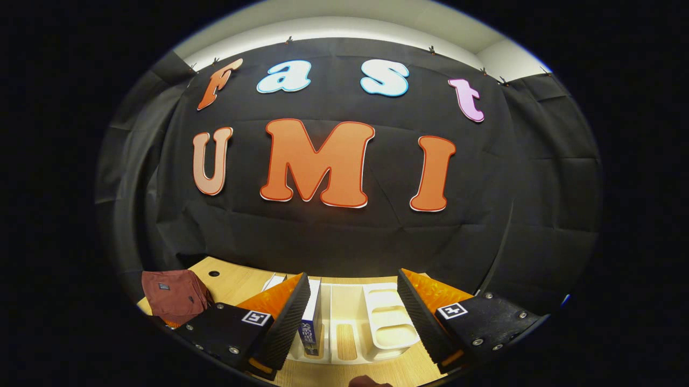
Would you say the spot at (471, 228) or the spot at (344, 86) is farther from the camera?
The spot at (471, 228).

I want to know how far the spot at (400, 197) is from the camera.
About 545 mm.

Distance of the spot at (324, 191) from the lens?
About 532 mm.

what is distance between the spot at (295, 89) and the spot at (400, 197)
About 582 mm.

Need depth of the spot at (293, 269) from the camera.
About 653 mm.

